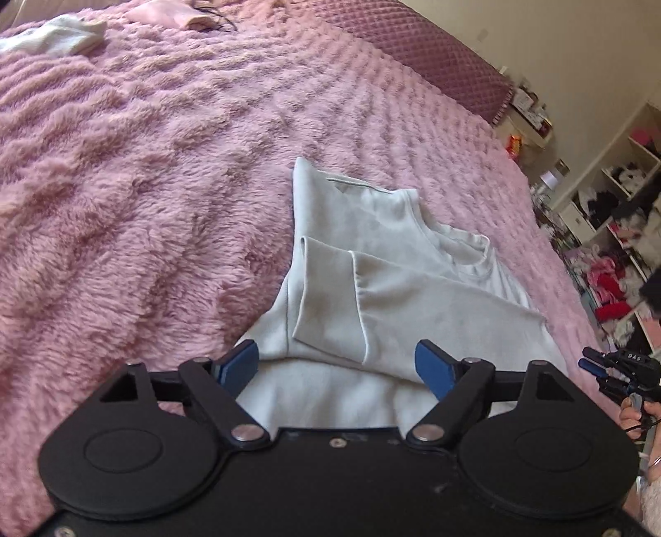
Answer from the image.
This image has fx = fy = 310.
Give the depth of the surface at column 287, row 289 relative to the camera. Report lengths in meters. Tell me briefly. The distance from the camera to the surface at column 287, row 289 is 0.230 m.
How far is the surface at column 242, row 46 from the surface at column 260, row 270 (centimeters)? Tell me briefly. Straight-line distance, the surface at column 242, row 46 to the surface at column 260, row 270: 72.0 cm.
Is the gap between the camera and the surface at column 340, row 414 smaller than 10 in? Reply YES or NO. YES
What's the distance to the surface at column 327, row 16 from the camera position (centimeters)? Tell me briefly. Looking through the camera, the surface at column 327, row 16 is about 124.2 cm away.
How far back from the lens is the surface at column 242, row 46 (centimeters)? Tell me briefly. The distance from the camera to the surface at column 242, row 46 is 61.7 cm.
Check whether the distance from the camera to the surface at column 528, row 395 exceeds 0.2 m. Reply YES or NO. NO
